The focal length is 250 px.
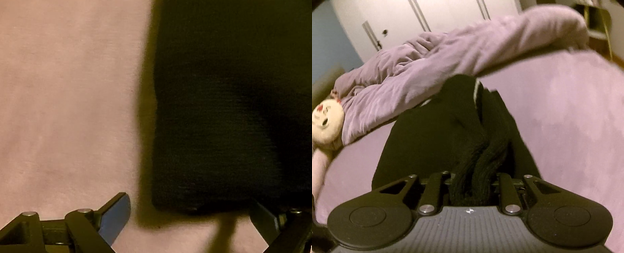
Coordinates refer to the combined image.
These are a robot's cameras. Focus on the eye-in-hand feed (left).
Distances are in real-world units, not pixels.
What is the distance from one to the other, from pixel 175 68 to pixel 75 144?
0.285 feet

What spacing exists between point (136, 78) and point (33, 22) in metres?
0.119

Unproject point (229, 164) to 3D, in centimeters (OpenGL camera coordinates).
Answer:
(3.9, -2.0, -13.0)

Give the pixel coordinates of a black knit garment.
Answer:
(255, 77)

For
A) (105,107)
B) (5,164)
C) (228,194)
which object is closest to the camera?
(228,194)

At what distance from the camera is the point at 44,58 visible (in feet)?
0.642

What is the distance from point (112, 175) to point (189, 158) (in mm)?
63

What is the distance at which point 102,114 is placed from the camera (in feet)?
0.615

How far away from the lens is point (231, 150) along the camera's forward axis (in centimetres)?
13.1

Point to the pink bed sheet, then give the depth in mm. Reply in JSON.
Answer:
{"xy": [18, 66], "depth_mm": 186}

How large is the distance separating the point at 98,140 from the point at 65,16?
0.132m

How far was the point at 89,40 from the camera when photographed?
0.212m

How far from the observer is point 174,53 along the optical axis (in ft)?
0.517

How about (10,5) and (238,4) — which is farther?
(10,5)

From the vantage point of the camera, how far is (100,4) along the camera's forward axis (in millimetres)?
232

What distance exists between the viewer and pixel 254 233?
163mm

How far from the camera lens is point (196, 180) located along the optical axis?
0.130m

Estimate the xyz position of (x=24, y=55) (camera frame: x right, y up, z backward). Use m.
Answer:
(-0.116, 0.062, -0.192)

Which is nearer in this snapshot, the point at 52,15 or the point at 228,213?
the point at 228,213
